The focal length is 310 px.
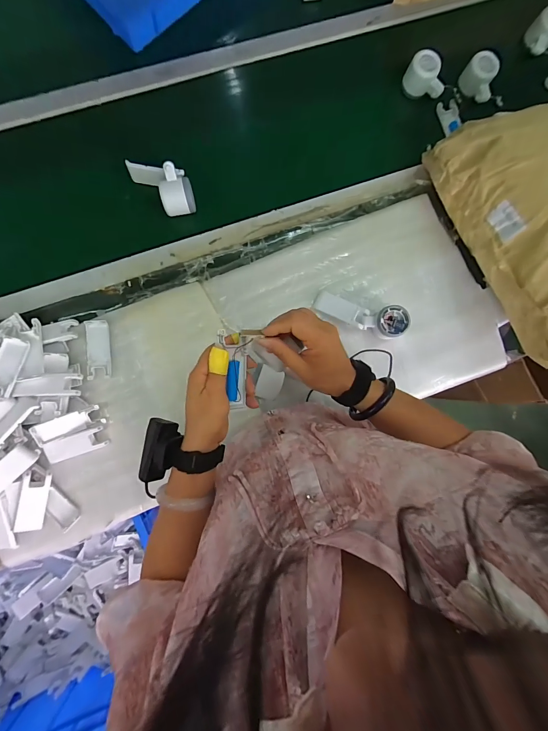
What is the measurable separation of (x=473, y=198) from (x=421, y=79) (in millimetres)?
290

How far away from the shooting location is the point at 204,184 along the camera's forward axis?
2.445 ft

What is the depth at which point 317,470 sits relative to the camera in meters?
0.31

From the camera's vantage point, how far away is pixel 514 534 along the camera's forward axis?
0.703ft

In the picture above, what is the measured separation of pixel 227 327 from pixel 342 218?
0.32 meters

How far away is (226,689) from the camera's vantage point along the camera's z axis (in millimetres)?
193

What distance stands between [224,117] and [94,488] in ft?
2.61

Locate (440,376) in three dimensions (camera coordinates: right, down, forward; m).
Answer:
(0.330, 0.022, 0.618)

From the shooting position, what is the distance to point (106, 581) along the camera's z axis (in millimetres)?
692

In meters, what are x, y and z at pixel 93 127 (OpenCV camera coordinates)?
(-0.374, -0.493, 0.647)

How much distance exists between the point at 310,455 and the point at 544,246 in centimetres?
48.5

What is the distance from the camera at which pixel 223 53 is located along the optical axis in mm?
639

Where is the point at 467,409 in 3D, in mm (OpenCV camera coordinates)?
(895, 205, 1446)

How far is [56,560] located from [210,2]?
120.6 centimetres

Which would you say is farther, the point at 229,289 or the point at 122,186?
the point at 122,186

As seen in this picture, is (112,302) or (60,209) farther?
(60,209)

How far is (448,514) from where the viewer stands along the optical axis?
0.787 feet

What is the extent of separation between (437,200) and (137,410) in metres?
0.71

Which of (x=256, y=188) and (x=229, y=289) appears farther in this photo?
(x=256, y=188)

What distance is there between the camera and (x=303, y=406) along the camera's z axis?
20.32 inches

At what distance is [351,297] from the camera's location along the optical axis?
0.59 meters
